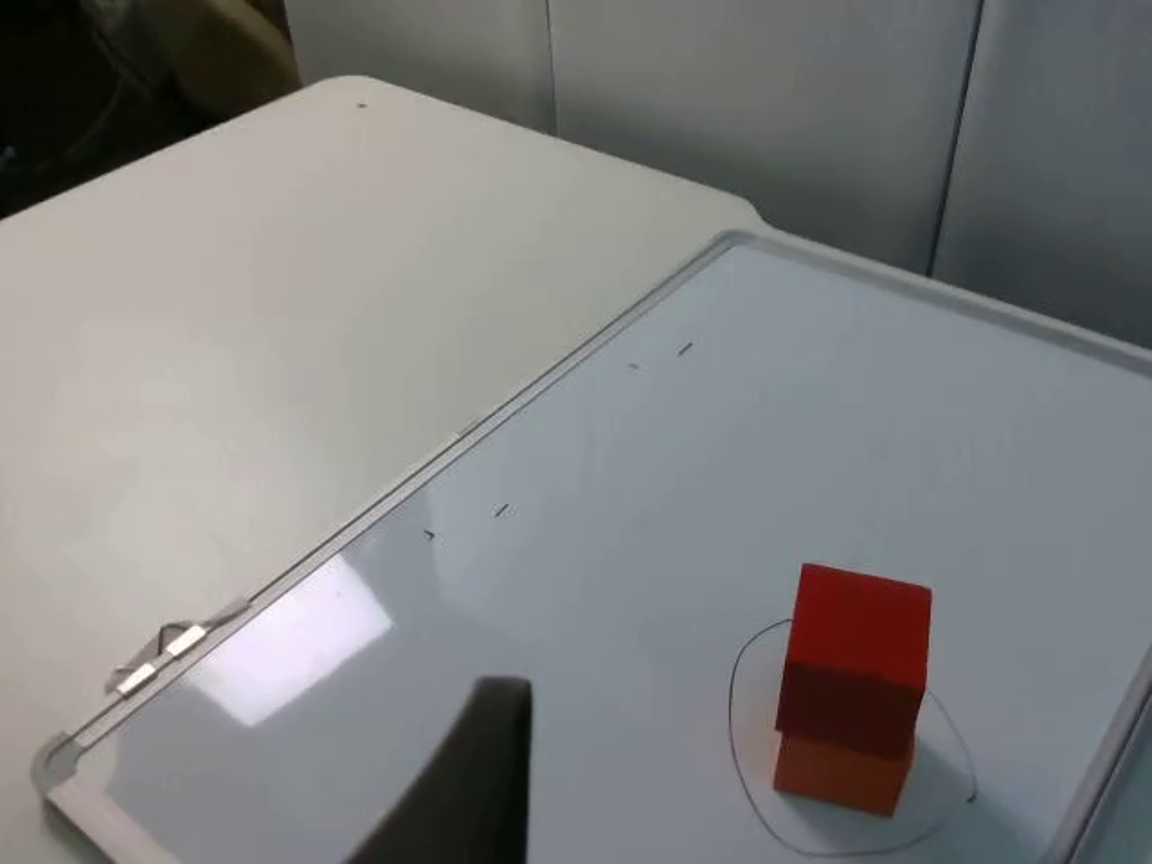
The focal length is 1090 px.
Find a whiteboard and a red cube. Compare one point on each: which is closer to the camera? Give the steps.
Whiteboard: pixel (789, 409), depth: about 66.5 cm
Red cube: pixel (854, 684), depth: about 40.2 cm
Depths: 40.2 < 66.5
Answer: red cube
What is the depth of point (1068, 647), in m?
0.52
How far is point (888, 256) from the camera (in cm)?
87.2
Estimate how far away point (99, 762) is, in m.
0.50
